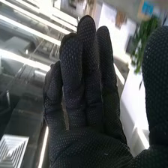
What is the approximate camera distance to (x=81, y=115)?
91 mm

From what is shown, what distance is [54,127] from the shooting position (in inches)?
3.89

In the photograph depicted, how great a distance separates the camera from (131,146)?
2949 mm

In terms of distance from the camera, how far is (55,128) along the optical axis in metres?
0.099

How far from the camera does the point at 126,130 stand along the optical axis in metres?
3.194

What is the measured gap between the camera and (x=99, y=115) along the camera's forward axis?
0.308 ft

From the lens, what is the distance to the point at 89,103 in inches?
3.61
